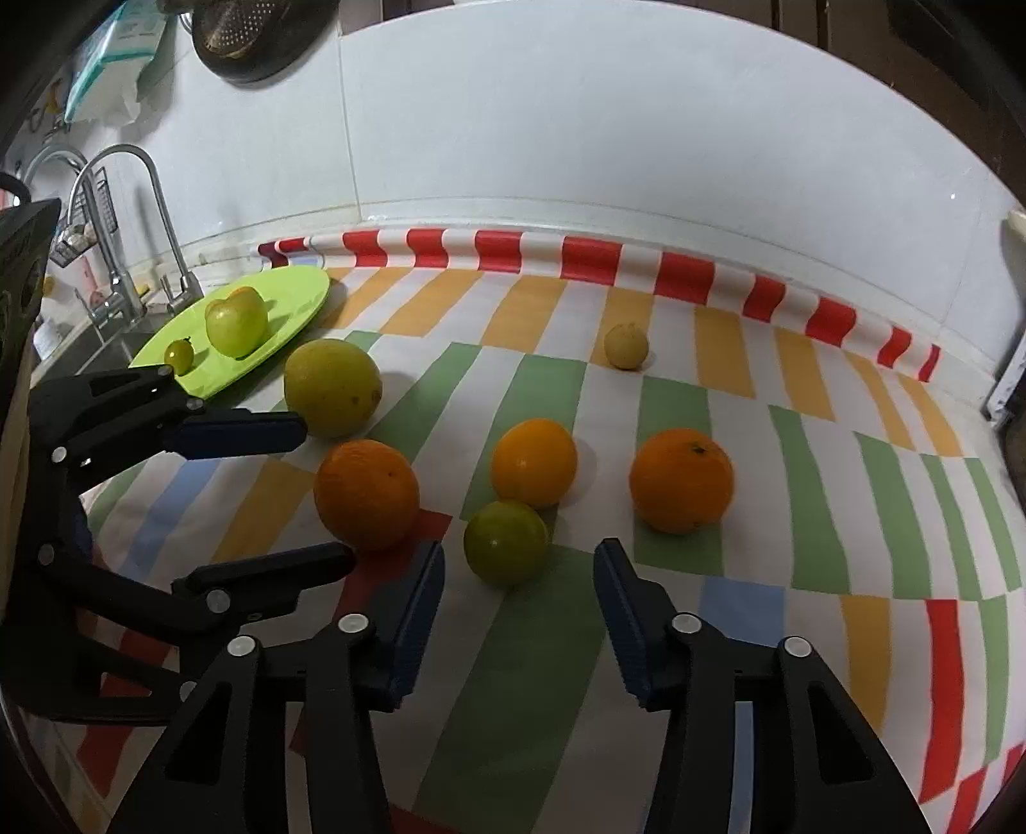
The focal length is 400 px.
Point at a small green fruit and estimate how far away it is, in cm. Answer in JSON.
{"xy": [505, 543], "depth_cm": 12.5}
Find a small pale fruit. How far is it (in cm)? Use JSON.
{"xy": [626, 345], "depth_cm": 21.0}
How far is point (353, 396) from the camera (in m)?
0.167
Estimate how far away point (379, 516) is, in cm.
12.8
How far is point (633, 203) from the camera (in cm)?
26.2
